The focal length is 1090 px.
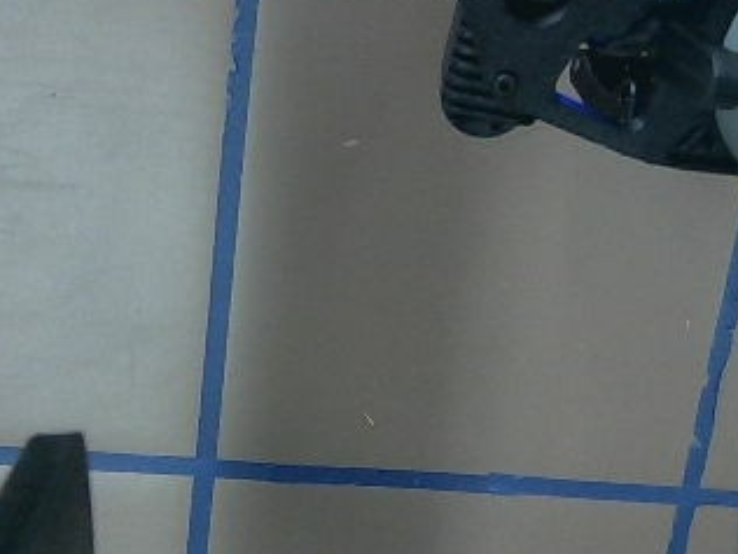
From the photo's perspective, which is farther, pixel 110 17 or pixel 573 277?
pixel 573 277

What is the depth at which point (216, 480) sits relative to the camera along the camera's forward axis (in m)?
0.53

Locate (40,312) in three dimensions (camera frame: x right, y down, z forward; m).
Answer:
(-0.148, 0.016, 0.492)

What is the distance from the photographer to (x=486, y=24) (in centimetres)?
25.8

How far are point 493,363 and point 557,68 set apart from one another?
27.4 centimetres

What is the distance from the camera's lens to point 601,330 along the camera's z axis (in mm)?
521

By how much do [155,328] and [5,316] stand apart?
6.7 cm

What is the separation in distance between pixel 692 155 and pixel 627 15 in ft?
0.12

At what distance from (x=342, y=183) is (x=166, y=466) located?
0.16m

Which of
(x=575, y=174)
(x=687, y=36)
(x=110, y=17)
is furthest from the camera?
(x=575, y=174)

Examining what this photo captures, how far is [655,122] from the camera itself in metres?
0.26

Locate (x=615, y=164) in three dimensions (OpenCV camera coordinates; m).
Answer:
(0.111, -0.051, 0.492)

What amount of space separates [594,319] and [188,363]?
19.1 centimetres

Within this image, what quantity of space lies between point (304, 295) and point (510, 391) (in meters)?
0.11

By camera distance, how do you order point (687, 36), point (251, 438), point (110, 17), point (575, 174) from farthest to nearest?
1. point (251, 438)
2. point (575, 174)
3. point (110, 17)
4. point (687, 36)

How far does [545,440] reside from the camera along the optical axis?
1.770 ft

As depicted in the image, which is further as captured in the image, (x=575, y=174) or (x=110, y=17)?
(x=575, y=174)

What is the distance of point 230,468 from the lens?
0.53 metres

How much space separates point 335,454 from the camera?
1.743ft

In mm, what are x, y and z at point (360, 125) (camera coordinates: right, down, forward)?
(-4, -66, 475)

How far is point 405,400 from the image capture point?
0.53 m

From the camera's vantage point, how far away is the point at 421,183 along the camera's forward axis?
0.49 m

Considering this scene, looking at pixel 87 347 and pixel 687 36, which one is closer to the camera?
pixel 687 36
